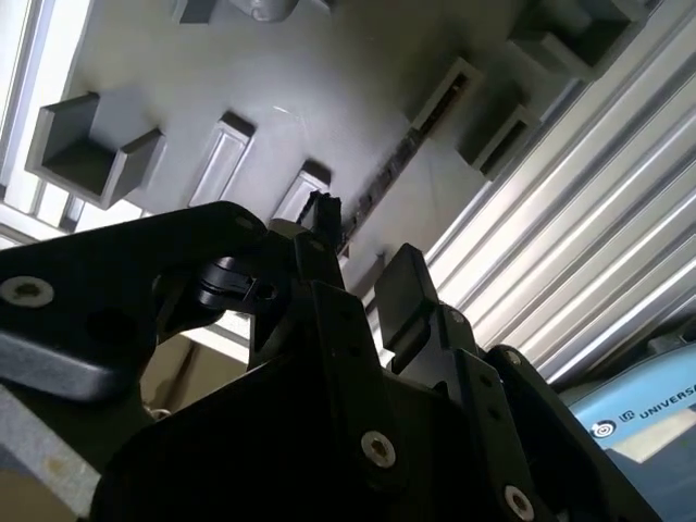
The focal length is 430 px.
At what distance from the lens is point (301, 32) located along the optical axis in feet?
0.65

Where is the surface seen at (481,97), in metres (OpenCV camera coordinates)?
(0.067, -0.081, 0.214)

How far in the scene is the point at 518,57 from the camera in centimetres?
20.5

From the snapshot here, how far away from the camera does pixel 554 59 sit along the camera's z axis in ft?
0.58

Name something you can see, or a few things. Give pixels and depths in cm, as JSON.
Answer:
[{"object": "ram", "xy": [383, 173], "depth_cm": 23.2}]

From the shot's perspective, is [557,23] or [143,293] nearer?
[143,293]

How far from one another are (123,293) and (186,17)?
5.65 inches

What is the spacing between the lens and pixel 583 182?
0.24 meters

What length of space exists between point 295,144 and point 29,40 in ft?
0.45

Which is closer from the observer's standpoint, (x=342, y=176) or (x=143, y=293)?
(x=143, y=293)

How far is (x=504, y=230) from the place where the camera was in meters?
0.26

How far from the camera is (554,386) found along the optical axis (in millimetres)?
322

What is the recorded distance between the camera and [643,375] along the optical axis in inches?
10.64

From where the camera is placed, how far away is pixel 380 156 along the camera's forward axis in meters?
0.23

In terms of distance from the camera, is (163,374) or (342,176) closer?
(342,176)

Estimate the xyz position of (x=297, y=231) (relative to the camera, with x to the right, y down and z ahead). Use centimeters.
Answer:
(-1.4, -0.8, 12.3)

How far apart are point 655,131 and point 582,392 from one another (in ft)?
0.58
